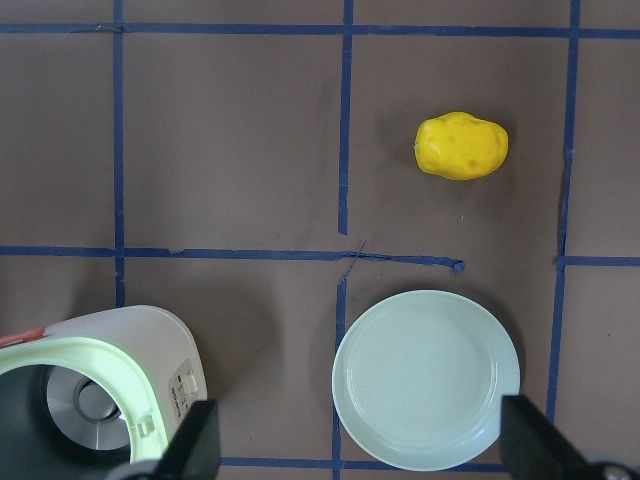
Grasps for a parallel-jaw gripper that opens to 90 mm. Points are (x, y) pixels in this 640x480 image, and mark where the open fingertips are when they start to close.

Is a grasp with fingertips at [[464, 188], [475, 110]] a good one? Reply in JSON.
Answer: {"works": true}

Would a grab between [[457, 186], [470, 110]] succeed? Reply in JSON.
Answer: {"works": true}

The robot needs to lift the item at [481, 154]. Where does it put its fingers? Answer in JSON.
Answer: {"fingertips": [[448, 189], [468, 106]]}

